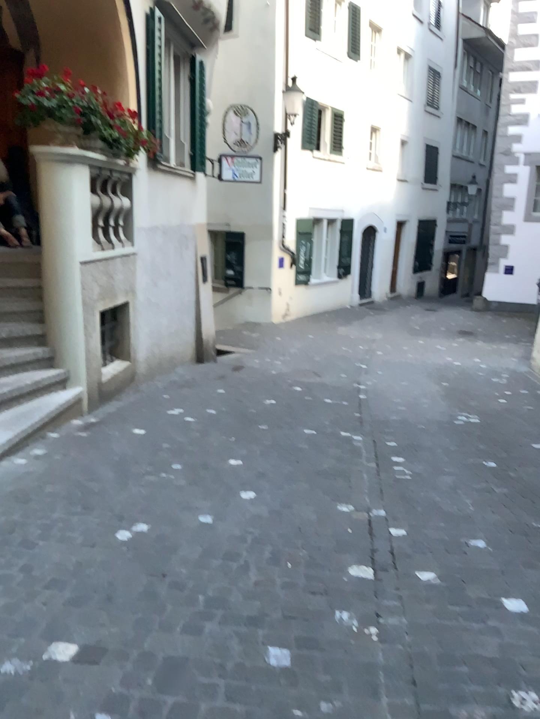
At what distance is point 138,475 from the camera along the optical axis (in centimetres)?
388

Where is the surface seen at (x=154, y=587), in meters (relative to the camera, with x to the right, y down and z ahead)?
(-0.48, 0.98, 2.51)

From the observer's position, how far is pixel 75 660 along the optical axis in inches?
78.7

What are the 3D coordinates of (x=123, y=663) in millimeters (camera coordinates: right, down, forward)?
(-484, 1039, 2004)

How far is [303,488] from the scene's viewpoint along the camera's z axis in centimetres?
389

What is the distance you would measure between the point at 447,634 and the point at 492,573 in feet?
2.12

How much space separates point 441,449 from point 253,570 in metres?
2.63

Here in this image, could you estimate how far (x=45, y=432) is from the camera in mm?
4652

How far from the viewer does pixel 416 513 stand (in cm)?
356

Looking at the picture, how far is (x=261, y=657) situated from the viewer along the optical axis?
2.10 meters

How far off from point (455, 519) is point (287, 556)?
1.15 metres

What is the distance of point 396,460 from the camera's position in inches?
181

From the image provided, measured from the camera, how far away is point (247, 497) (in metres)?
3.65

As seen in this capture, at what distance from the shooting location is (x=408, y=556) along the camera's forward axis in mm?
2986

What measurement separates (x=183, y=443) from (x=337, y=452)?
1.22 metres

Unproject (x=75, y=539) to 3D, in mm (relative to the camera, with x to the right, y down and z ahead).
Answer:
(-927, 903, 2891)

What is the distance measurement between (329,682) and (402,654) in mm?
334
